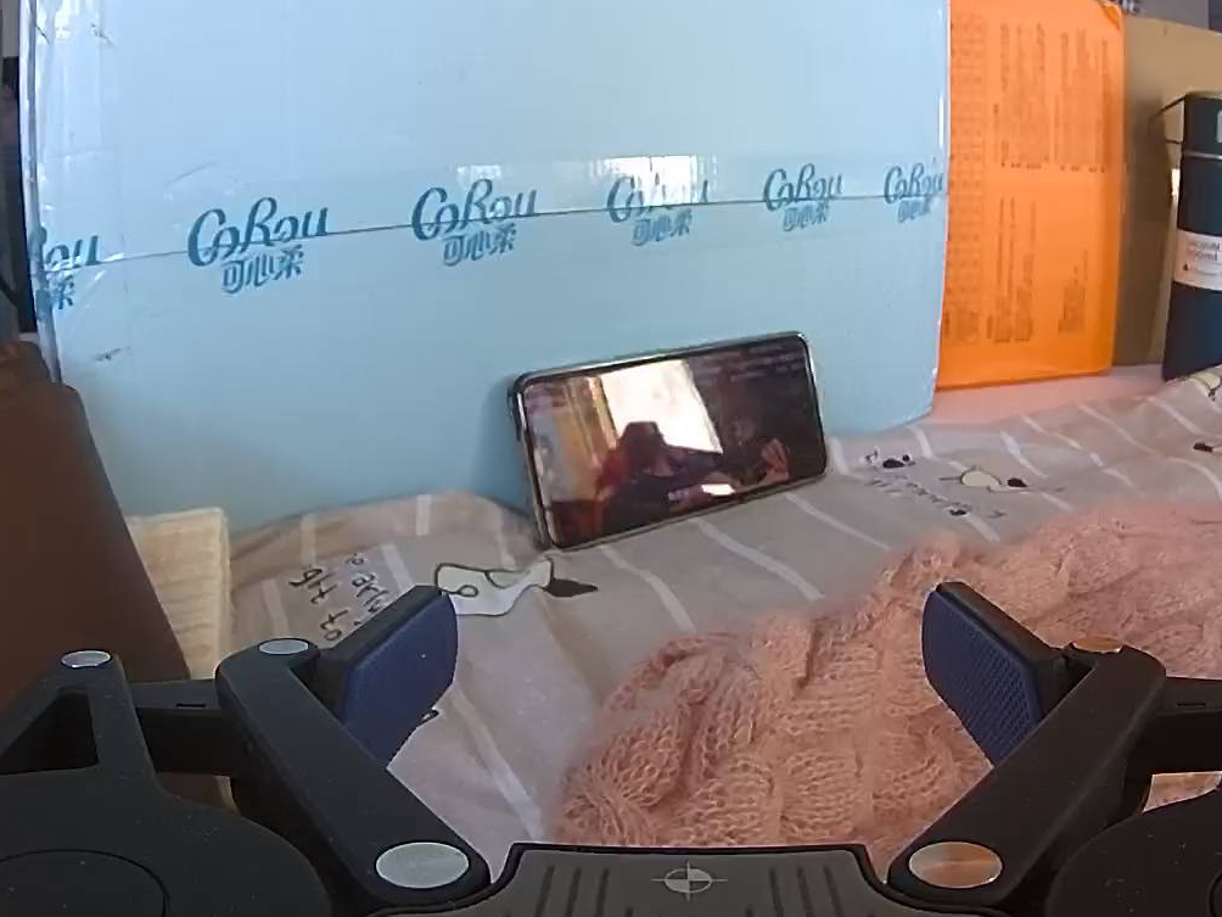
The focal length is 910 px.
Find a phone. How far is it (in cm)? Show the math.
Pixel: (631, 443)
Edge pixels: (657, 354), (685, 516)
Size in the image = sqrt((685 - 657)**2 + (516 - 354)**2) = 164 px
True size ~ 7.3 cm
Depth = focal length * true size / size in the image = 910 * 7.3 / 164 = 40.5 cm
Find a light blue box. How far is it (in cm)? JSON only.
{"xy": [368, 146], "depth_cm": 31.8}
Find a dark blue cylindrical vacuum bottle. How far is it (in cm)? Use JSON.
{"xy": [1212, 273], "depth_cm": 58.8}
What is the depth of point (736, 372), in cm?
43.0
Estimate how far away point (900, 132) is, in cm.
48.2
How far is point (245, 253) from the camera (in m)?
0.30
